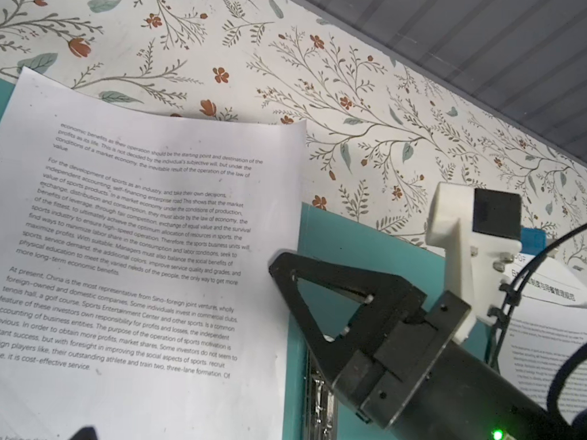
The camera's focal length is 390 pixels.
Input: If I'm looking through this camera, how far away is the spot at (x=488, y=434)?
Output: 176mm
Input: If I'm looking through this camera, how far away is the spot at (x=188, y=353)?
Output: 249mm
Input: If I'm looking through this camera, how far away is the spot at (x=272, y=201)?
Output: 322mm
Input: If I'm looking through this camera, how far away is the spot at (x=58, y=78)?
Output: 269mm
Input: If I'm looking through this camera, how far away is the spot at (x=271, y=325)?
Output: 288mm
